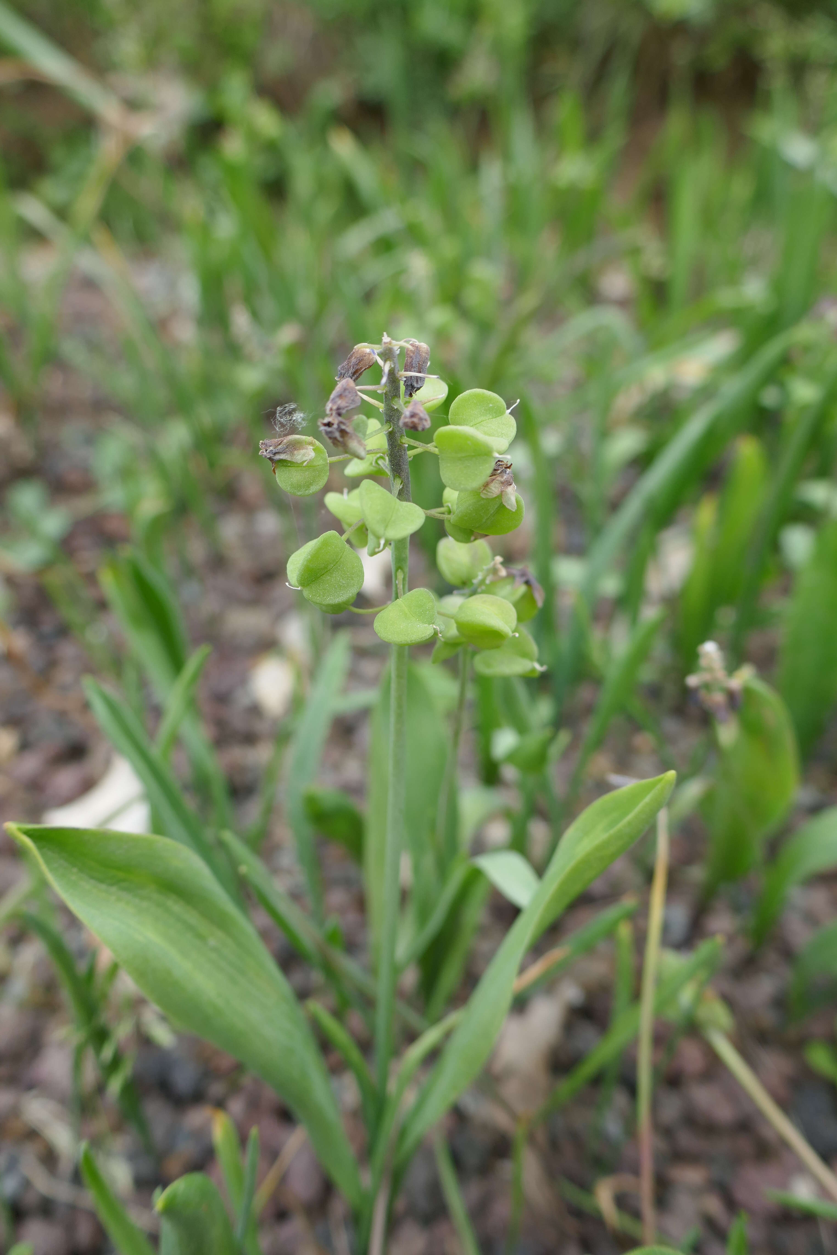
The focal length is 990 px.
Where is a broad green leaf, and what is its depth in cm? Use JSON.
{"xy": [531, 923], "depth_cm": 12.9}
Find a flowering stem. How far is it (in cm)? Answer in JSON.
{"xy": [394, 751], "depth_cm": 13.4}
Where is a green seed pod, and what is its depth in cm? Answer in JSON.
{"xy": [326, 572], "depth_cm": 11.2}
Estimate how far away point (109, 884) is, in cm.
13.0
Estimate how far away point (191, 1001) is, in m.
0.133
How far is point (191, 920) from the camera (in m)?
0.136
